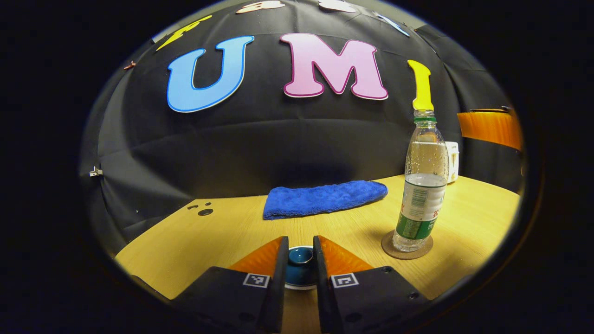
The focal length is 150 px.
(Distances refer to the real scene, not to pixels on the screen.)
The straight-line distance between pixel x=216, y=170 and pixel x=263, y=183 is seven inches.
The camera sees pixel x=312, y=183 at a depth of nineteen inches.
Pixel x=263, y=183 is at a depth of nineteen inches.
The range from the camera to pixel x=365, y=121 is sixteen inches.
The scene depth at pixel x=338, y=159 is eighteen inches.
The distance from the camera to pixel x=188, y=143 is fifteen inches.
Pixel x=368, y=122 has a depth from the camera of sixteen inches.
